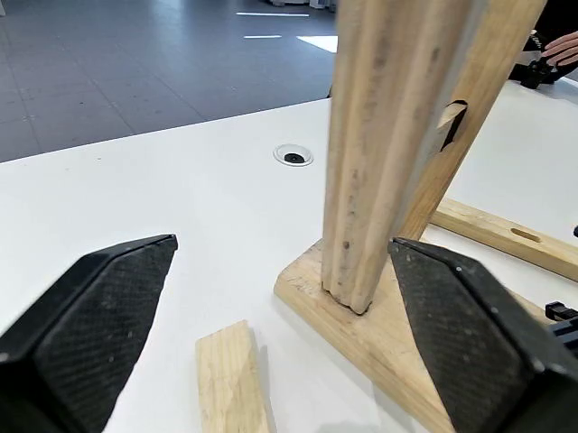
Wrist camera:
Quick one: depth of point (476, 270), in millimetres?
65 millimetres
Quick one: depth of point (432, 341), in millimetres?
72 millimetres
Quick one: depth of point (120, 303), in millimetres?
68 millimetres
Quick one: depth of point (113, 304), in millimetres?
65 millimetres
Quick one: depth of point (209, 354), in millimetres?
176 millimetres
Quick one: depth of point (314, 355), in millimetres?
205 millimetres
